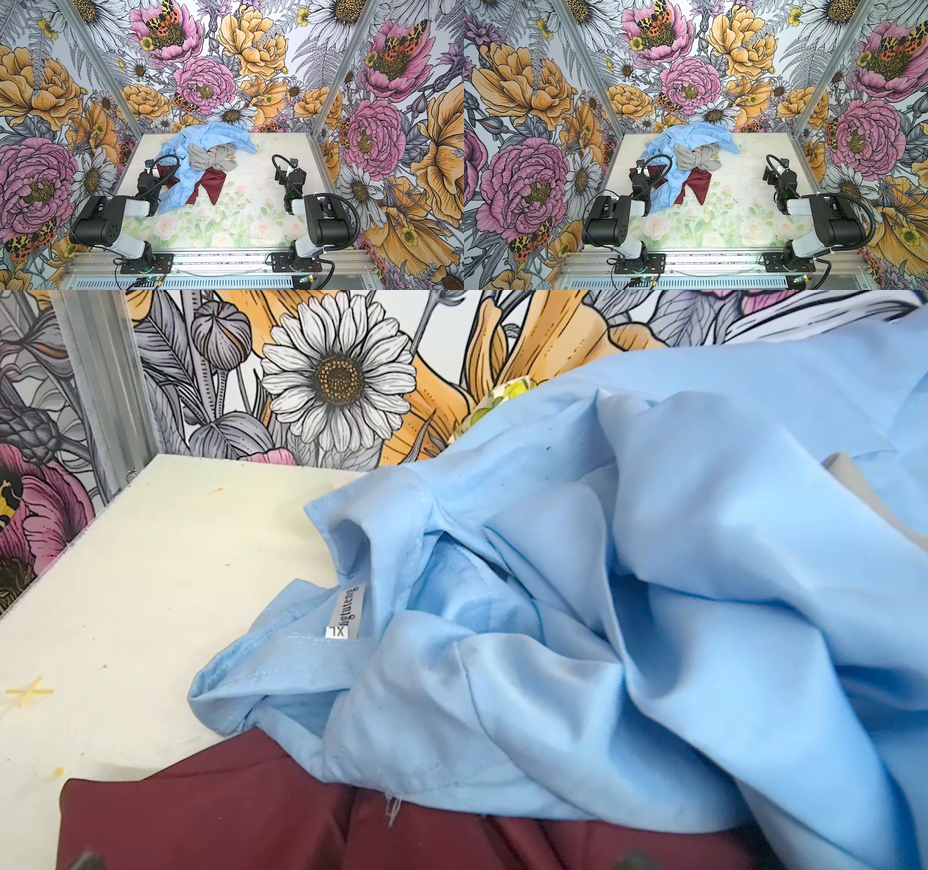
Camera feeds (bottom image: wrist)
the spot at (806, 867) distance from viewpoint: 13 centimetres
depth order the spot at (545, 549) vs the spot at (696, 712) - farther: the spot at (545, 549)
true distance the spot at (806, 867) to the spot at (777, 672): 4 centimetres
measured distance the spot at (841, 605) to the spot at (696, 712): 4 centimetres
